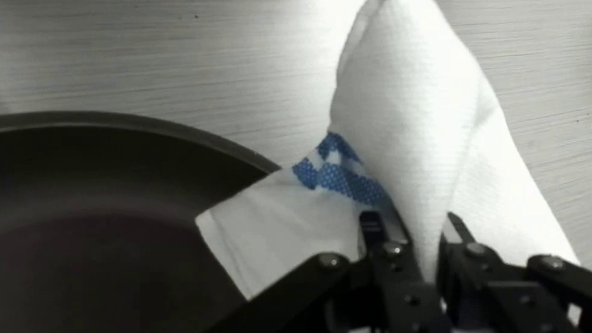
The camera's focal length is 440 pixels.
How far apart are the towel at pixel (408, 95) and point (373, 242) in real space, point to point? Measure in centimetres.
Roughly 5.0 cm
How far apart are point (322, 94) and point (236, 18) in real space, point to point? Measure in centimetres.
Roughly 7.2 cm
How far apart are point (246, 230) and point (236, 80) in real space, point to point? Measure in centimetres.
Roughly 12.4 cm
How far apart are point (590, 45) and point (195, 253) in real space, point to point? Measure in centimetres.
Roughly 40.8 cm
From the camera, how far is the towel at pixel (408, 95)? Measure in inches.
Roughly 5.7 in
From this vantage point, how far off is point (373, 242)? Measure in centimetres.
Roughly 13.9 cm
